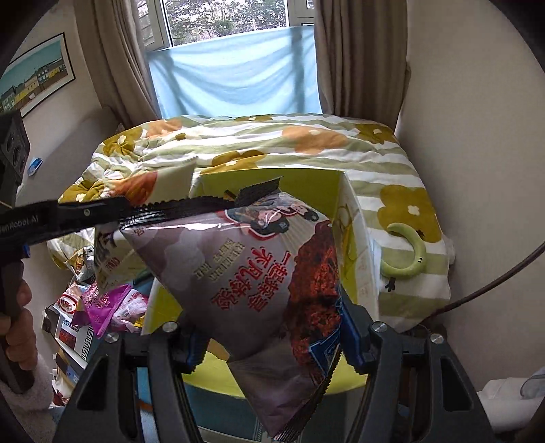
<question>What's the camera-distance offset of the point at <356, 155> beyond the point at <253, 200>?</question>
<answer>0.70 m</answer>
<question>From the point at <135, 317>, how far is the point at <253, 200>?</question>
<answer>0.33 m</answer>
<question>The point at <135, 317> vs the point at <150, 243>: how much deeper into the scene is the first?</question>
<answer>0.22 m</answer>
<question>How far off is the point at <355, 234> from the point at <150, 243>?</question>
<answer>0.25 m</answer>
